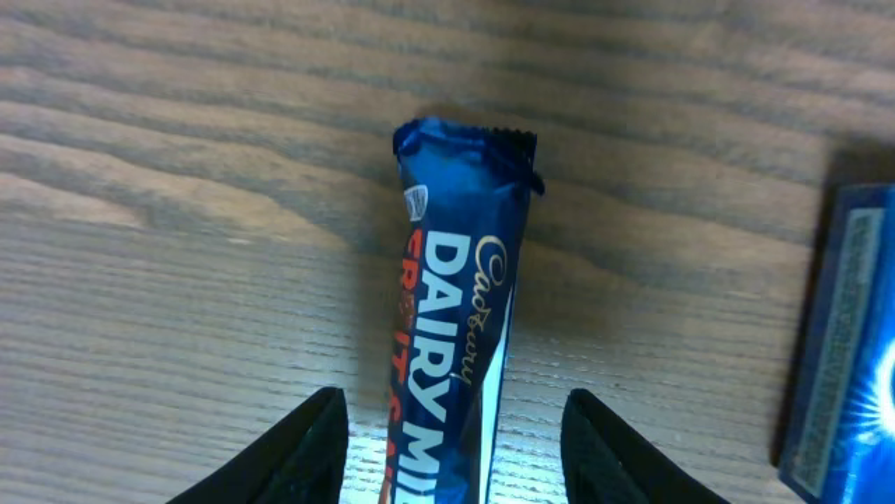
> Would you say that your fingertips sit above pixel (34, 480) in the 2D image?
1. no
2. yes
2
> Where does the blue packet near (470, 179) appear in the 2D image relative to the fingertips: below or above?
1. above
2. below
1
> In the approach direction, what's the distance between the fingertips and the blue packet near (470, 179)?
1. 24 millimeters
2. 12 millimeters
1
